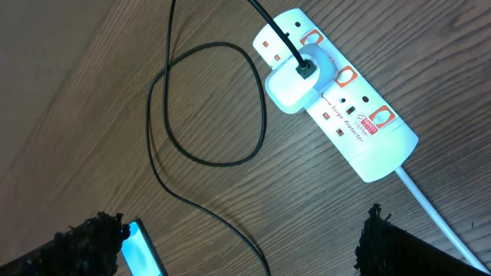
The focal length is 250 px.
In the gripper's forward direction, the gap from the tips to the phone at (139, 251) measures 23.7 cm.
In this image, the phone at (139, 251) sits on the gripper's left.
